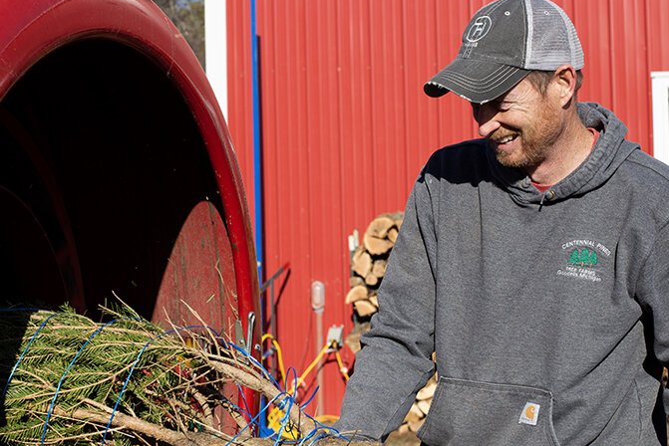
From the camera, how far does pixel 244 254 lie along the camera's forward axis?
3.13 meters

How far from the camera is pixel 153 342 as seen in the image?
2396mm

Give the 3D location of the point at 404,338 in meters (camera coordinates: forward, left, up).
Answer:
(2.44, -0.19, -0.32)

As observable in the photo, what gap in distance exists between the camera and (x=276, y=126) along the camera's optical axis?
22.8 feet

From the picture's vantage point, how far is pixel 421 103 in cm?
668

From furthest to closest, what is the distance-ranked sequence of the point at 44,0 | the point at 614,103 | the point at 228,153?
the point at 614,103 > the point at 228,153 > the point at 44,0

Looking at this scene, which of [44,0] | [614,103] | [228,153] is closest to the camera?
[44,0]

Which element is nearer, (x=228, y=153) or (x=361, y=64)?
(x=228, y=153)

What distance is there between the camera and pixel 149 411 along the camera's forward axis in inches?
94.8

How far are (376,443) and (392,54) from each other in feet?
16.0

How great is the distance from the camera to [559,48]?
2.28 metres

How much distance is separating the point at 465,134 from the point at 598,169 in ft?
14.3

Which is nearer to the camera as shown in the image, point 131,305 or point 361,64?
point 131,305

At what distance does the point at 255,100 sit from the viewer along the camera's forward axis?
6.87 m

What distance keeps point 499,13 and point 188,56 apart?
1.01 meters

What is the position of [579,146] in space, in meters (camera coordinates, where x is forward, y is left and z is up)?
(2.36, -0.65, 0.20)

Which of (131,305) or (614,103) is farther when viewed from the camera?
(614,103)

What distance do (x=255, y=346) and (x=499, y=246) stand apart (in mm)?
1119

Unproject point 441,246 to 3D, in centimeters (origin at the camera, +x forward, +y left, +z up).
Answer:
(244, -29, -6)

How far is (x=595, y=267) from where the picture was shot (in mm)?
2273

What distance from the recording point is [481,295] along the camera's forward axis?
7.82 ft

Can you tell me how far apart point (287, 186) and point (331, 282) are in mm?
817

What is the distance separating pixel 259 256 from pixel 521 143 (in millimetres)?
4783
